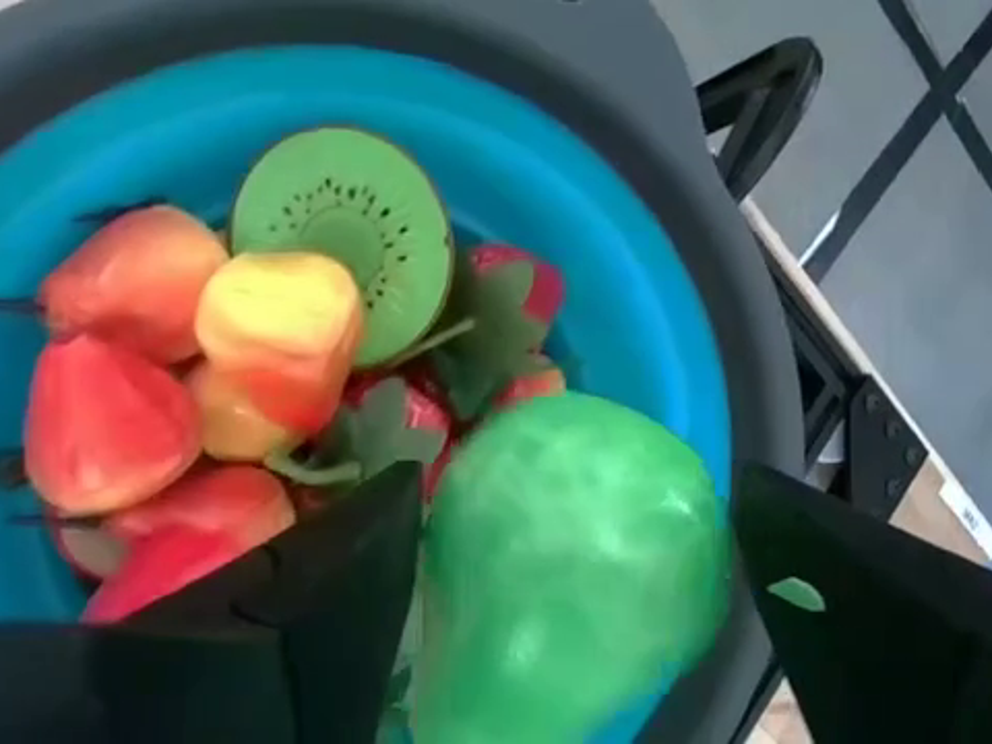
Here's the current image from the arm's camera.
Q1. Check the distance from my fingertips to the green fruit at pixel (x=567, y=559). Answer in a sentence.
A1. The straight-line distance between the gripper tips and the green fruit at pixel (x=567, y=559) is 1.6 centimetres.

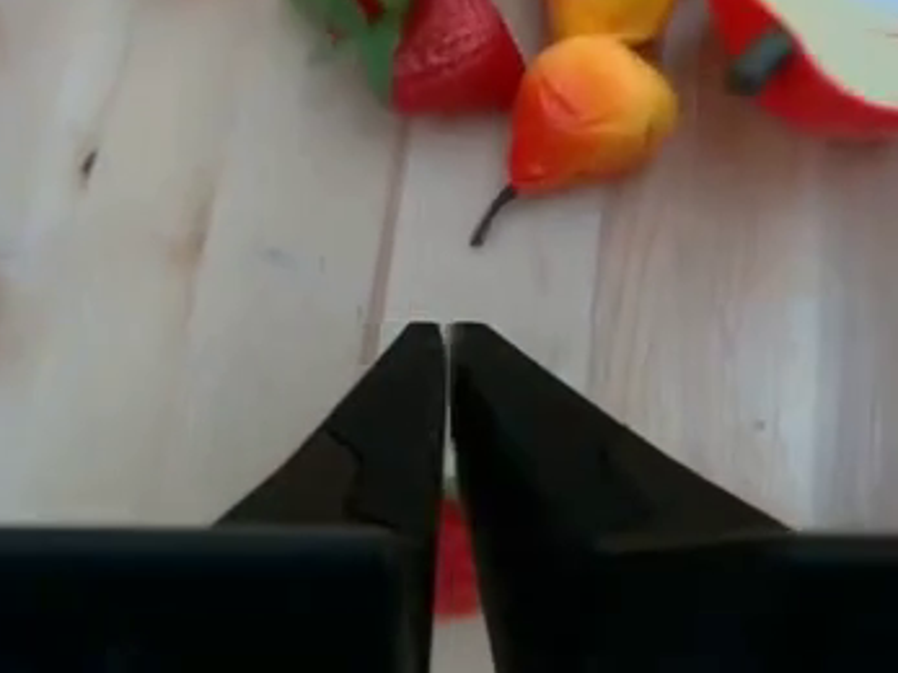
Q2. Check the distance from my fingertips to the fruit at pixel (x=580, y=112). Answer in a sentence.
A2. The straight-line distance between the gripper tips and the fruit at pixel (x=580, y=112) is 7.1 centimetres.

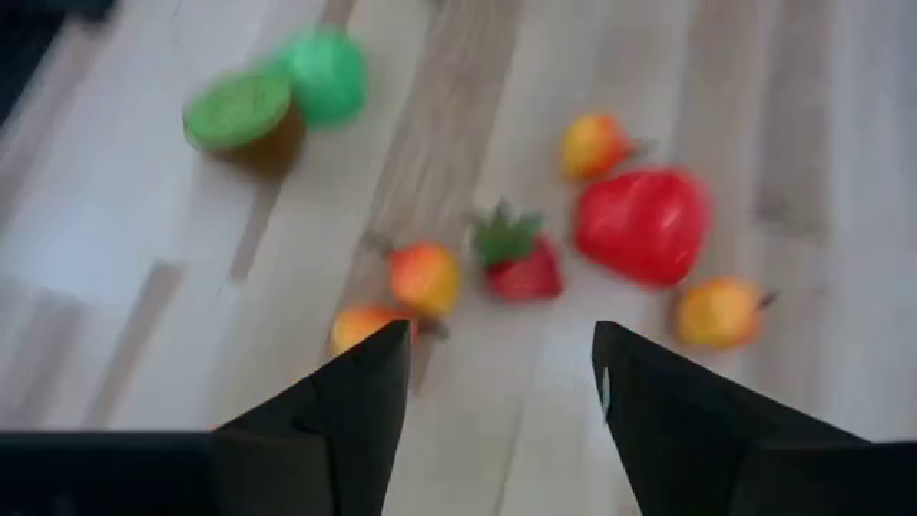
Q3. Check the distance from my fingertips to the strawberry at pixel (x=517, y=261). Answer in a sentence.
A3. The straight-line distance between the gripper tips and the strawberry at pixel (x=517, y=261) is 8.0 centimetres.

